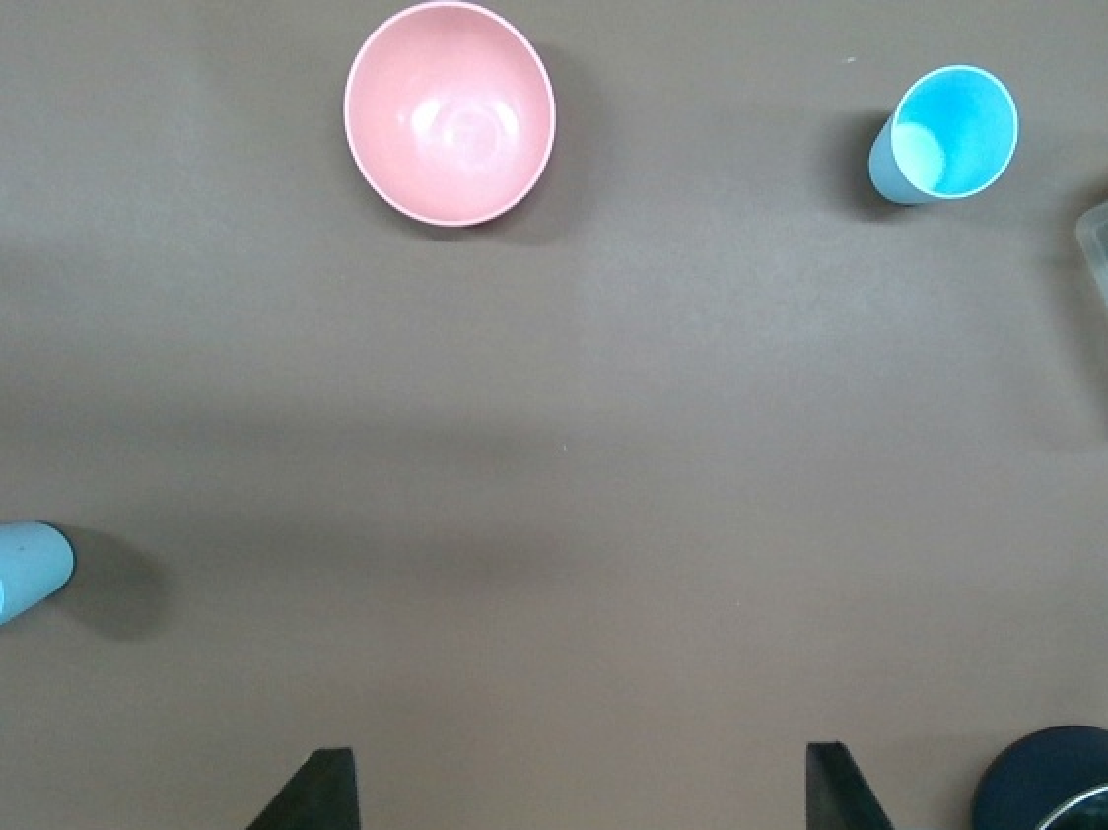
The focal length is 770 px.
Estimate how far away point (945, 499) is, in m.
0.58
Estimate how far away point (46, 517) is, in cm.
57.9
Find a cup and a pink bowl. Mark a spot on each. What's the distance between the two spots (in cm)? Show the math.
Cup: at (943, 146), depth ~ 52.3 cm
Pink bowl: at (448, 89), depth ~ 50.7 cm
Difference across the image ~ 33.9 cm
Depth difference = 52.3 - 50.7 = 1.6 cm
Distance = sqrt(difference across the image**2 + depth difference**2) = sqrt(33.9**2 + 1.6**2) = 33.9 cm
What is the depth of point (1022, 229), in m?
0.54
